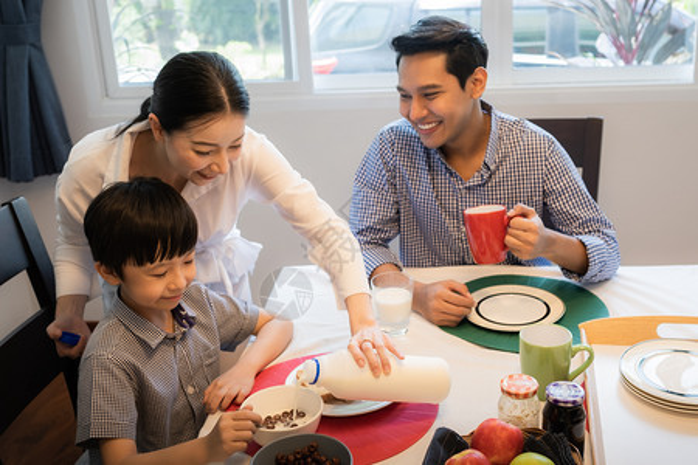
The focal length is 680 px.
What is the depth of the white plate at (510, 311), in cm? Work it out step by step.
Opposite edges: (471, 308), (565, 308)
True size ≈ 19.3 cm
Size in the image = 565 - 471 = 94 px
Distance from the camera = focal length × true size / size in the image = 680 × 19.3 / 94 = 139.6 cm
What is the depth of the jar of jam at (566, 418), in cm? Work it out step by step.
Opposite edges: (580, 386), (580, 453)
True size ≈ 9.0 cm
Size in the image = 453 - 386 = 67 px
Distance from the camera = focal length × true size / size in the image = 680 × 9.0 / 67 = 91.3 cm
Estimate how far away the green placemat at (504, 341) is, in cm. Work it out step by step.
Opposite edges: (442, 329), (609, 313)
True size ≈ 33.9 cm
Size in the image = √((609 - 442)² + (329 - 313)²) = 168 px
Distance from the camera = focal length × true size / size in the image = 680 × 33.9 / 168 = 137.2 cm
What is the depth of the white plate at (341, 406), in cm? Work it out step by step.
Opposite edges: (288, 374), (381, 409)
True size ≈ 15.8 cm
Size in the image = √((381 - 288)² + (409 - 374)²) = 99 px
Distance from the camera = focal length × true size / size in the image = 680 × 15.8 / 99 = 108.5 cm
